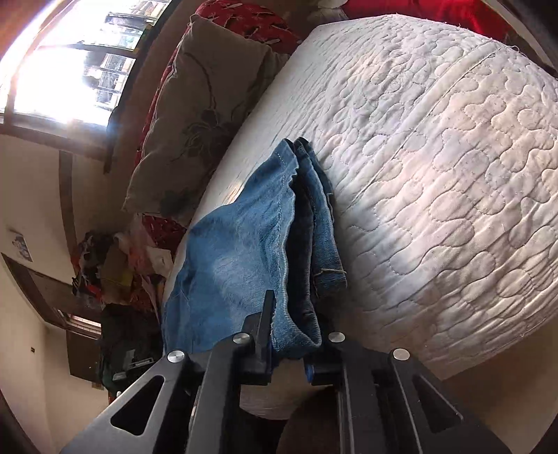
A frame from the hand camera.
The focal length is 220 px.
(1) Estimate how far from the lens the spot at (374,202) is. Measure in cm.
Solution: 13.4
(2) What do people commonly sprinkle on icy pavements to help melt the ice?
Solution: salt
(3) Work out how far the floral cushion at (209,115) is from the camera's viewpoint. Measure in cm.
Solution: 45.5
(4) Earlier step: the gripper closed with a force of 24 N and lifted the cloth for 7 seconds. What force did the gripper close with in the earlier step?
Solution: 24 N
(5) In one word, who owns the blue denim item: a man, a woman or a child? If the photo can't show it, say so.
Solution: unknown
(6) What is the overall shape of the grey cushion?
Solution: roughly rectangular
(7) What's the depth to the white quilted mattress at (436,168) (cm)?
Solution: 9.8
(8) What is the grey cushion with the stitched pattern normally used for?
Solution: resting or leaning on
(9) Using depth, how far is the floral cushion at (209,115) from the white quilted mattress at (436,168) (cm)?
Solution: 52.8
